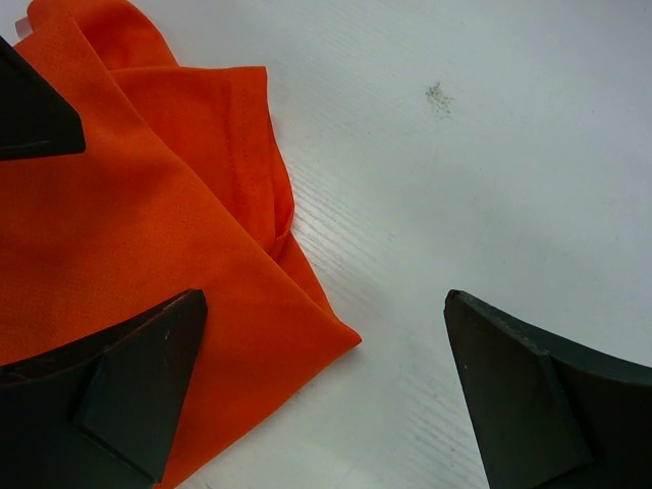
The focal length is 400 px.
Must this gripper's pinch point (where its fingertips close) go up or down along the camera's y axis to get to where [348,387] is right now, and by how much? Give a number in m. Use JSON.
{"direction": "down", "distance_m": 0.046}

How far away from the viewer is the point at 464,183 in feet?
0.713

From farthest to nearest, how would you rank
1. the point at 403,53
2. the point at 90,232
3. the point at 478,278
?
the point at 403,53
the point at 478,278
the point at 90,232

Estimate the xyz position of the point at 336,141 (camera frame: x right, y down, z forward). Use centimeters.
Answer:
(0.8, -5.5, 21.7)

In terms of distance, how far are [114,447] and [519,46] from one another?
28.3cm

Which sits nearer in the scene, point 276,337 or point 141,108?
point 276,337

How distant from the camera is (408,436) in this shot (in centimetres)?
18.3

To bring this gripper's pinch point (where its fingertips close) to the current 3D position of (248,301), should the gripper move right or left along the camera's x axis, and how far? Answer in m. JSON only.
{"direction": "left", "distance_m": 0.028}

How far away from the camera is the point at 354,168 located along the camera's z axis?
213 millimetres

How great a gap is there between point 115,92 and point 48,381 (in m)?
0.116

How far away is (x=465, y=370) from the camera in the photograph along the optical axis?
127 mm

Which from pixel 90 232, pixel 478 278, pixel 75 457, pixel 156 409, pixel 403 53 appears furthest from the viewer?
pixel 403 53

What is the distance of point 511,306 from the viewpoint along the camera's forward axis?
0.665 feet

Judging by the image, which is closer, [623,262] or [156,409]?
[156,409]

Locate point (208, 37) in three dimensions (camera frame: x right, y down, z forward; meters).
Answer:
(-0.065, -0.116, 0.225)

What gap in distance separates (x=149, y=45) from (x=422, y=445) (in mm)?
235

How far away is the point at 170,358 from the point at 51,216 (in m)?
0.069

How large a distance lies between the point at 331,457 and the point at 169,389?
9.3 centimetres

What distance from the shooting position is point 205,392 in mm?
150

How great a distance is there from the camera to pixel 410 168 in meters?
0.217

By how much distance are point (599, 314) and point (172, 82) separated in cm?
24.1

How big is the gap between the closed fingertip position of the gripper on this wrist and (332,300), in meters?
0.047

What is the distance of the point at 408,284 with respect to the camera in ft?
0.657

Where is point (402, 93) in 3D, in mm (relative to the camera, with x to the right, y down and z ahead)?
(46, -85, 228)

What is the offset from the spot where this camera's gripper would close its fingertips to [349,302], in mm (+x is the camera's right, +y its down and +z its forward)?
(13, 8, 46)

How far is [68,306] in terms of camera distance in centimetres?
13.7

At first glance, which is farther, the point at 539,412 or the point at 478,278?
the point at 478,278
